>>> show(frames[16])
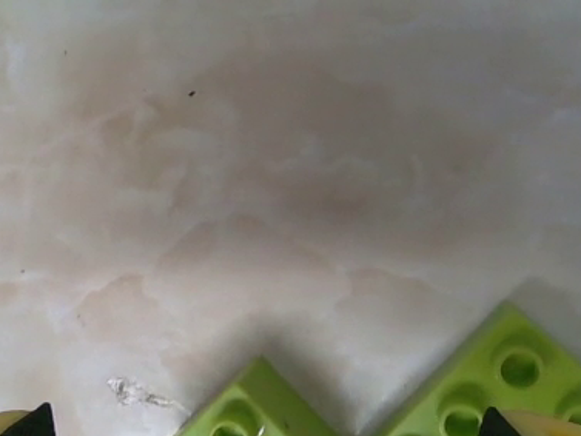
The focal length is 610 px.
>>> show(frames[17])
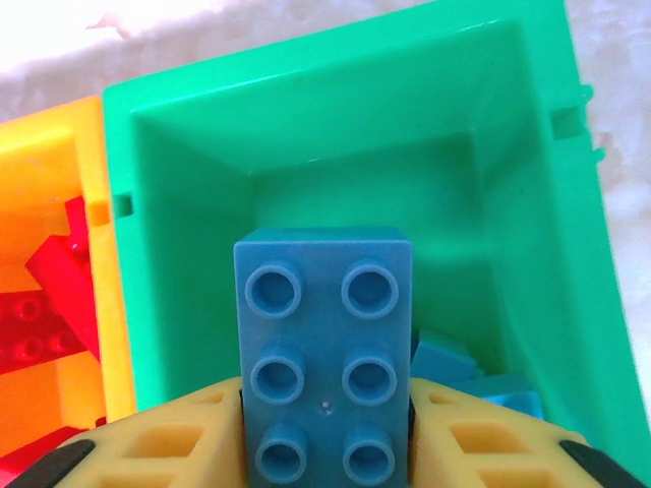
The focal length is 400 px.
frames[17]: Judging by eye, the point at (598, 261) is 3.3in from the camera.
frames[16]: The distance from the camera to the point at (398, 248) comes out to 5.4in.
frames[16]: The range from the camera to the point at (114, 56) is 5.8in.
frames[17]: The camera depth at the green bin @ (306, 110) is 4.7in.
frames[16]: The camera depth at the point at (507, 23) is 5.0in.
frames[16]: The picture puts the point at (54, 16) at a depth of 5.8in.
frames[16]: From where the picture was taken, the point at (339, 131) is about 5.4in away.
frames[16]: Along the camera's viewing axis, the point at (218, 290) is 5.8in out.
